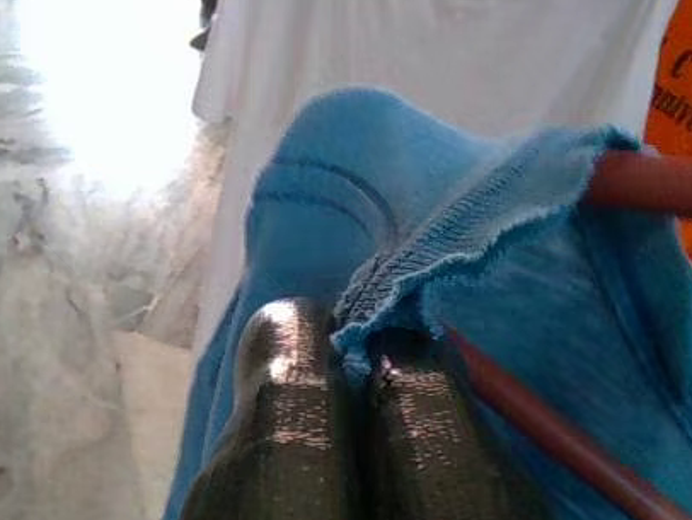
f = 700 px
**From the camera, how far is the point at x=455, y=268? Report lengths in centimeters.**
Around 8.4 centimeters.

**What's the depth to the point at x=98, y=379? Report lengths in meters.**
Around 1.010 meters.

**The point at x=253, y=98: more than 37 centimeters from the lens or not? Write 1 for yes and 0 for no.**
1

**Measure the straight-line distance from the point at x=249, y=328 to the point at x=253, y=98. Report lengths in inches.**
Around 26.1 inches.

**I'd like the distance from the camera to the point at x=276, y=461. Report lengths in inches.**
Around 2.4 inches.

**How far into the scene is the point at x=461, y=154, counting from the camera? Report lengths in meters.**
Around 0.126 meters.

